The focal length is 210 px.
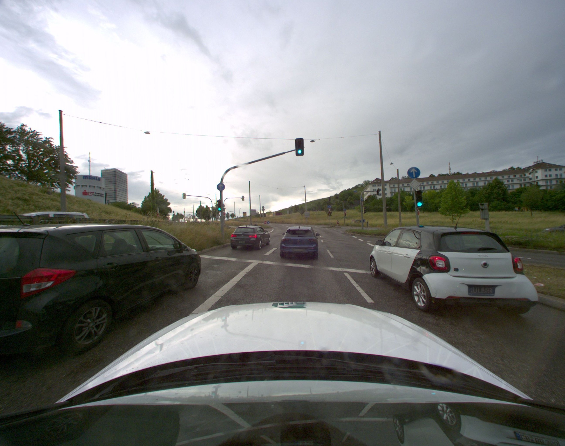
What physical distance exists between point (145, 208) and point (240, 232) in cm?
4474

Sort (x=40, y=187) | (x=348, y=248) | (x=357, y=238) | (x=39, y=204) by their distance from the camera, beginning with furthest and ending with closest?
(x=40, y=187)
(x=39, y=204)
(x=357, y=238)
(x=348, y=248)

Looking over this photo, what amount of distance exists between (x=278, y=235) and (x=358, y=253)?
13.3 m

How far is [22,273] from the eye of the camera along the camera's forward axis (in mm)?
2112

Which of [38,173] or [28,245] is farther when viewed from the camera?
[38,173]

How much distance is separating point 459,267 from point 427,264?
0.45m

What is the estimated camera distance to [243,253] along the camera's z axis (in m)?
11.0

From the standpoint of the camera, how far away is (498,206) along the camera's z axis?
6580 centimetres

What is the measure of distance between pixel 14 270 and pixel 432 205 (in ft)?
265

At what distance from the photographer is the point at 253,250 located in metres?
11.8

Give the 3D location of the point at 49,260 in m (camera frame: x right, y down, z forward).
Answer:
(-2.60, 0.42, 2.31)

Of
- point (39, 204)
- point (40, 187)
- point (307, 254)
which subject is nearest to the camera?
point (307, 254)

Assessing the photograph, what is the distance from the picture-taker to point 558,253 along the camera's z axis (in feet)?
37.4

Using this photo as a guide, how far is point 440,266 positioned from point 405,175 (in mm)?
8399

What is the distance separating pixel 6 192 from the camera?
21.4m

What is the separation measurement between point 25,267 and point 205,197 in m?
39.7

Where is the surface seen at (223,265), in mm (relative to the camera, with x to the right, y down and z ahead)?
(-2301, 1601, 7774)

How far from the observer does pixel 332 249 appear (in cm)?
1316

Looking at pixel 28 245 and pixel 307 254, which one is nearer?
pixel 28 245

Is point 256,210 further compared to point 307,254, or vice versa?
point 256,210

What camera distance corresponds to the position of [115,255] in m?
3.22

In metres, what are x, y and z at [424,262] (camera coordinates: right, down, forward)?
(2.49, 0.72, 3.79)

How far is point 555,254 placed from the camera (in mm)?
11077
